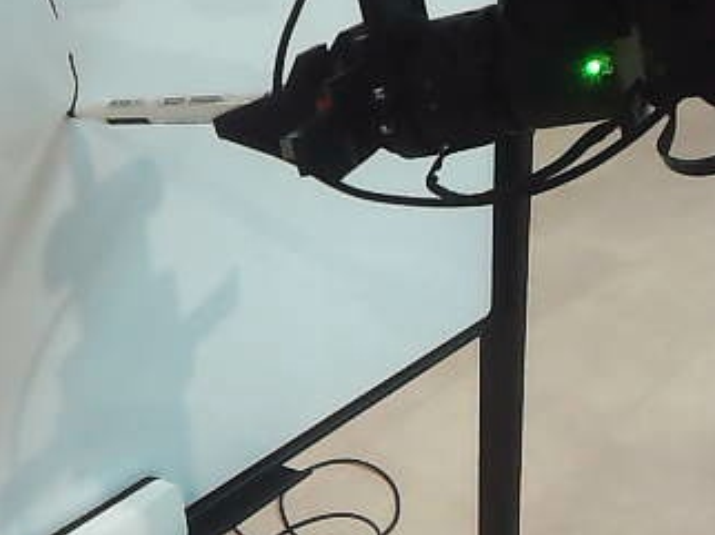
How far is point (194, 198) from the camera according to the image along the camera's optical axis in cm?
65.2

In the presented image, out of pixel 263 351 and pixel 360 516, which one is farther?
pixel 360 516

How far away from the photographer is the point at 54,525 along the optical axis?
2.098 feet

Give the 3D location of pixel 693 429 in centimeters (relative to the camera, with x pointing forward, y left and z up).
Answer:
(189.3, -60.4, -29.4)

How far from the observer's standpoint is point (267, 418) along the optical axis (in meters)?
0.77

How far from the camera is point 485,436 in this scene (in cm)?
107.0

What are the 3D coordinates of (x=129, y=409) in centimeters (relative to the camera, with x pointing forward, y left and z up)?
(66.1, 15.2, -9.5)

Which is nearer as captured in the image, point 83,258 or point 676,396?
point 83,258

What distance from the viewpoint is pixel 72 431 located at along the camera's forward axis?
2.067ft

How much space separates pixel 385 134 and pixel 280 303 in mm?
305

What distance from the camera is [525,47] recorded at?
0.42 metres

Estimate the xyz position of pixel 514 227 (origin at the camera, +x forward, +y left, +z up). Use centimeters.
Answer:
(93.2, -14.1, 3.6)

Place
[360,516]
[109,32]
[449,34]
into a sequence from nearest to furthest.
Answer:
[449,34]
[109,32]
[360,516]

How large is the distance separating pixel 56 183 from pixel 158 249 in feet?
0.30

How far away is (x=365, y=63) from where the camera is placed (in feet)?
1.47

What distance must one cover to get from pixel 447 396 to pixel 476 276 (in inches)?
44.34

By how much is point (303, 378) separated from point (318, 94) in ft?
1.22

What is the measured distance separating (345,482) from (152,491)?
116.3cm

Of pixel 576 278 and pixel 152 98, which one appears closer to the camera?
pixel 152 98

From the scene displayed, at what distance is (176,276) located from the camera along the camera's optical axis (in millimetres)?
659

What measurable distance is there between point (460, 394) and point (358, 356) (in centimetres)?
123.0

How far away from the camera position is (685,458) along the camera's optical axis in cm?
182.4

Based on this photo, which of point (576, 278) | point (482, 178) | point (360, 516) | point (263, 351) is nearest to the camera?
point (263, 351)
